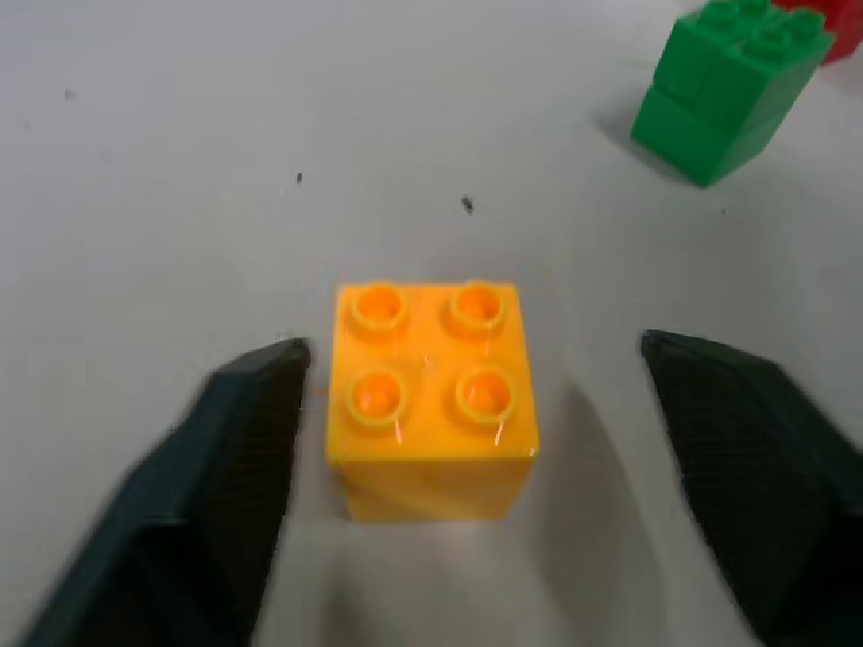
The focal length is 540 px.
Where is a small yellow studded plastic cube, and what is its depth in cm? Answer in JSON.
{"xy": [433, 437], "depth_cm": 8.5}
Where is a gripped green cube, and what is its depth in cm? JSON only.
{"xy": [759, 74], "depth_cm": 13.4}
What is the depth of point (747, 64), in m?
0.14
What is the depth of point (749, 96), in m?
0.14
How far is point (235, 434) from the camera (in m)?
0.08
